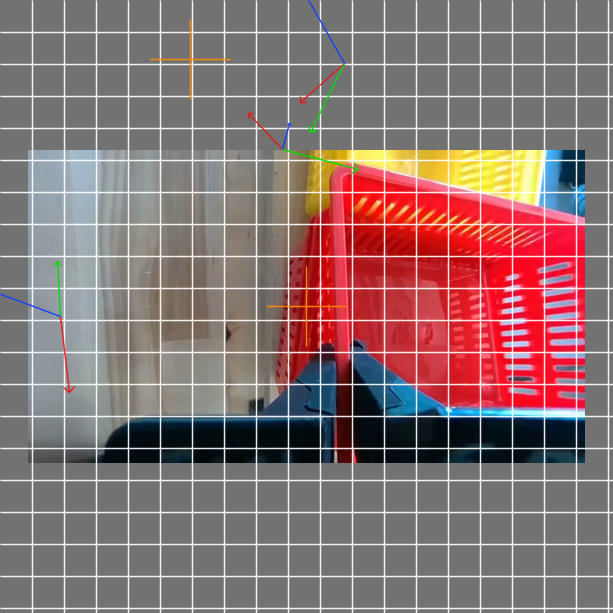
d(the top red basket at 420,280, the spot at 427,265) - 13 millimeters
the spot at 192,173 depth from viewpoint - 201 millimeters
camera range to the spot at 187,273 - 205 millimeters
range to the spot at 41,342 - 170 millimeters
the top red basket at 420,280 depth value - 201 millimeters
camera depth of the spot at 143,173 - 187 millimeters
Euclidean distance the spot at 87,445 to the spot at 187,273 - 132 millimeters
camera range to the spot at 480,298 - 213 millimeters
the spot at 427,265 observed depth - 203 millimeters
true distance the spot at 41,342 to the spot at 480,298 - 298 millimeters
